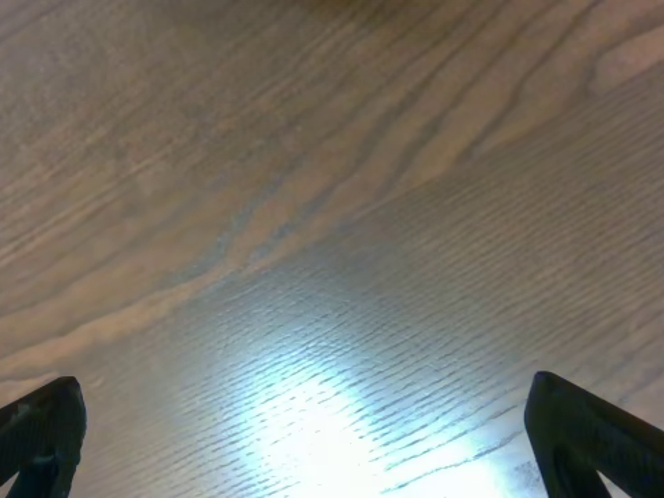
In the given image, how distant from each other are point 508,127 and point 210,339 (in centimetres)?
21.2

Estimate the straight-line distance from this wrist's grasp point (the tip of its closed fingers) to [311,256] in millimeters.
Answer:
173

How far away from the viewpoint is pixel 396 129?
0.832 ft

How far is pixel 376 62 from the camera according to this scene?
0.248 m

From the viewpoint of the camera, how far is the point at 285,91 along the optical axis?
0.826 ft

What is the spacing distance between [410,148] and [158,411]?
8.91 inches

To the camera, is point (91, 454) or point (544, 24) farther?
point (91, 454)

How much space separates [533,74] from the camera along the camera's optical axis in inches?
9.75

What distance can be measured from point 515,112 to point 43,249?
291mm

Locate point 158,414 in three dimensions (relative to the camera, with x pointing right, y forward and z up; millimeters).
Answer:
(-113, 284, -107)

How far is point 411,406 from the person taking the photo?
27.8cm

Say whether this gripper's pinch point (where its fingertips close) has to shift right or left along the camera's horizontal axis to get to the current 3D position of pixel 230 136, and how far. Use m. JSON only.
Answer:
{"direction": "left", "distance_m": 0.052}

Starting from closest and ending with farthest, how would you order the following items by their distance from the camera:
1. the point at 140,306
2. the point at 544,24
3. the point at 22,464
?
the point at 22,464 < the point at 544,24 < the point at 140,306

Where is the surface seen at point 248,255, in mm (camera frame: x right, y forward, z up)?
(-50, 266, -4)

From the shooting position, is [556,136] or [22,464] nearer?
[22,464]

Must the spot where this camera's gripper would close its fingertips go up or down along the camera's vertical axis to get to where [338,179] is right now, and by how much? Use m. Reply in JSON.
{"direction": "up", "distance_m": 0.075}

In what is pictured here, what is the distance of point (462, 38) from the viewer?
0.246 meters

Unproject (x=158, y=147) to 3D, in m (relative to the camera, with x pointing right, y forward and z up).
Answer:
(-0.103, 0.258, 0.060)

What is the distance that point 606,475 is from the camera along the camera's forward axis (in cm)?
7.5

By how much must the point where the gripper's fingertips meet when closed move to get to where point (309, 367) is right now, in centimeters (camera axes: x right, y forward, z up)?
(-0.8, 18.1, -3.8)

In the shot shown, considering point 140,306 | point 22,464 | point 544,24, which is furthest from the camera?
point 140,306

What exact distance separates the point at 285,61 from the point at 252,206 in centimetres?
8.4

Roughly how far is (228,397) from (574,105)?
262 millimetres

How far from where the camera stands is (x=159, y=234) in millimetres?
266

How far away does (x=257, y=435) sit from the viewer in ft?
0.931

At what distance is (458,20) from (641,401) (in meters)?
0.242

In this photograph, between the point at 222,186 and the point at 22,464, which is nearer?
the point at 22,464
